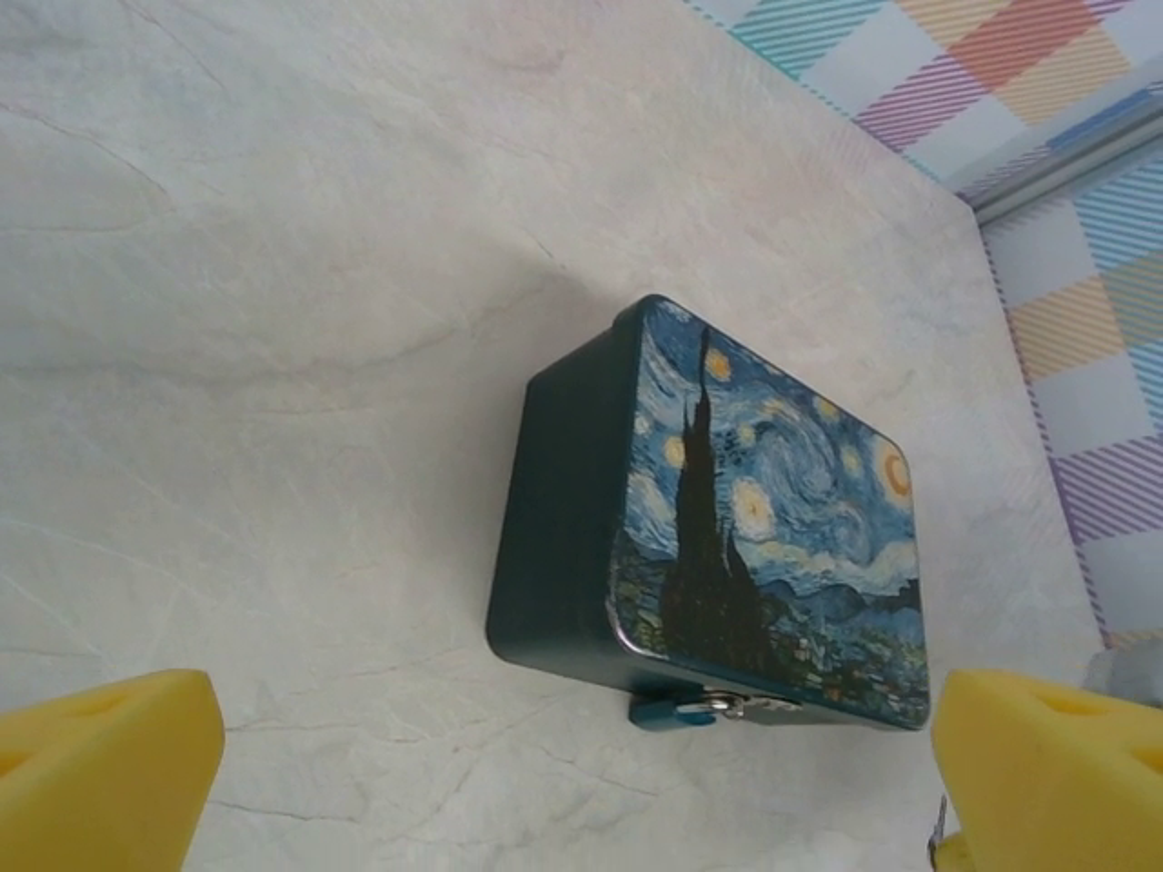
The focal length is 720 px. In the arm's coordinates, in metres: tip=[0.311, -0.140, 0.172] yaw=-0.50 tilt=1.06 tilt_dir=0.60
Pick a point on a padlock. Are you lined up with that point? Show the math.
Padlock: at (682, 711)
Where the gripper would land if it went straight down: (239, 744)
Error right in the image ~ 0.149 m
Error up in the image ~ 0.013 m
Image right, in the arm's axes = (cos(yaw), sin(yaw)) = (cos(-0.50), sin(-0.50)) = (0.878, -0.479)
Image up, in the arm's axes = (-sin(yaw), cos(yaw)) = (0.479, 0.878)
Move = error right * image right + error up * image up = 0.149 * (0.878, -0.479) + 0.013 * (0.479, 0.878) = (0.137, -0.060) m
Goal = tip + move = (0.311, -0.140) + (0.137, -0.060) = (0.448, -0.200) m
Distance to move = sqrt(0.137**2 + (-0.060)**2) = 0.150 m
Lined up (within 0.02 m)? 0.150 >= 0.02, so no
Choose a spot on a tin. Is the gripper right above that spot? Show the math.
Tin: at (727, 527)
Where the gripper would land if it went straight down: (239, 744)
Error right in the image ~ 0.126 m
Error up in the image ~ 0.068 m
Image right, in the arm's axes = (cos(yaw), sin(yaw)) = (cos(-0.50), sin(-0.50)) = (0.878, -0.479)
Image up, in the arm's axes = (-sin(yaw), cos(yaw)) = (0.479, 0.878)
Move = error right * image right + error up * image up = 0.126 * (0.878, -0.479) + 0.068 * (0.479, 0.878) = (0.143, -0.001) m
Goal = tip + move = (0.311, -0.140) + (0.143, -0.001) = (0.454, -0.141) m
Distance to move = sqrt(0.143**2 + (-0.001)**2) = 0.143 m
Lined up (within 0.02 m)? 0.143 >= 0.02, so no
